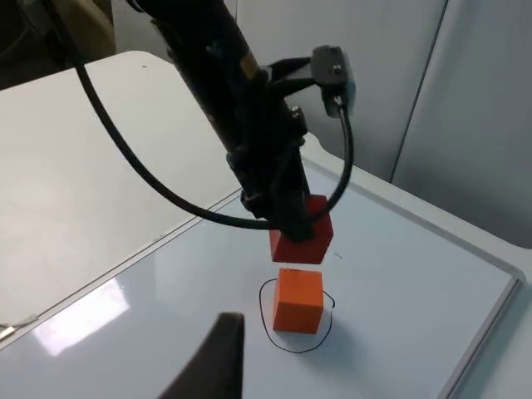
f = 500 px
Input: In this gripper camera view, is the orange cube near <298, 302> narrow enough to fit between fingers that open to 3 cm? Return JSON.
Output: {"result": false}
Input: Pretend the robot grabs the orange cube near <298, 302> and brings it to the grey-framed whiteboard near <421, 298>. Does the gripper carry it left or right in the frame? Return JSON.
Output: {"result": "right"}
